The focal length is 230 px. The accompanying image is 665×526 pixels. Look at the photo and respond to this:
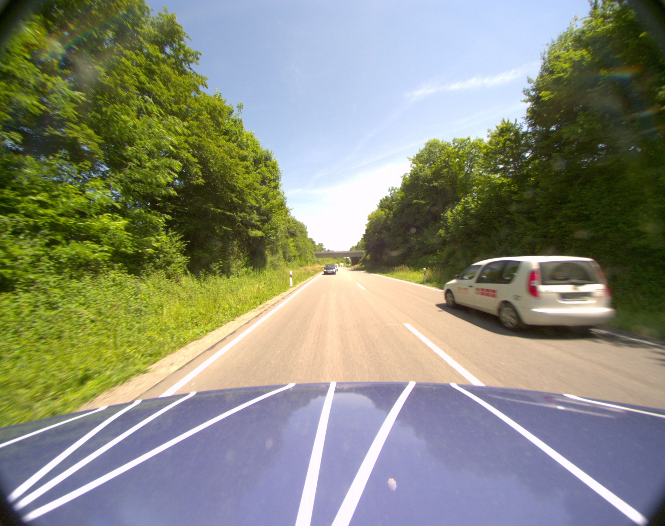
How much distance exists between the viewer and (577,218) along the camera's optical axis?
10.4m

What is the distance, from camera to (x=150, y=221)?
8.27 metres

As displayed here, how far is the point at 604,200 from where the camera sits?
918 cm

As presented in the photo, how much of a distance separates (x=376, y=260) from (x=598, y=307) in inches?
2503

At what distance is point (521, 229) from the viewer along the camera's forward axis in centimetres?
1455

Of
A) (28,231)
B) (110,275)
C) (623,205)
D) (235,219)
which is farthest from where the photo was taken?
(235,219)

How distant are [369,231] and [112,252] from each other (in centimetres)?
5598

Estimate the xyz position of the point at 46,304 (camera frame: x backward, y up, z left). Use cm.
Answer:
(-544, -90, 670)

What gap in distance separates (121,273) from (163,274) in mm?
1737

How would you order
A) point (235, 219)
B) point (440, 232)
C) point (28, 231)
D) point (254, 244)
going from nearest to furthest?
point (28, 231) < point (235, 219) < point (254, 244) < point (440, 232)

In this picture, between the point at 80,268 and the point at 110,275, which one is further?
the point at 110,275

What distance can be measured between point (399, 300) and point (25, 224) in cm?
1181

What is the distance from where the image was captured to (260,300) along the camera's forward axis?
37.0 feet

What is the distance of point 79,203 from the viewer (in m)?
6.36

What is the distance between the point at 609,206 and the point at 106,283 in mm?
18464

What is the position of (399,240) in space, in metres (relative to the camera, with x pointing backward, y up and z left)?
(-37.93, 4.02, -10.61)

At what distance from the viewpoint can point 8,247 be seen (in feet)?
16.1

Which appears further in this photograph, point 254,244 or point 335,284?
point 254,244

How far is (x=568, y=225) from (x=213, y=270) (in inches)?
705

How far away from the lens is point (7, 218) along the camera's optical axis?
5687mm

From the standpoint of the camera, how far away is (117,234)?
24.3 ft

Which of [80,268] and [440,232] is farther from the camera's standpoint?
[440,232]

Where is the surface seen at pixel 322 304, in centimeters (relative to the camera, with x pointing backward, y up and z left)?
(-946, -159, 47)
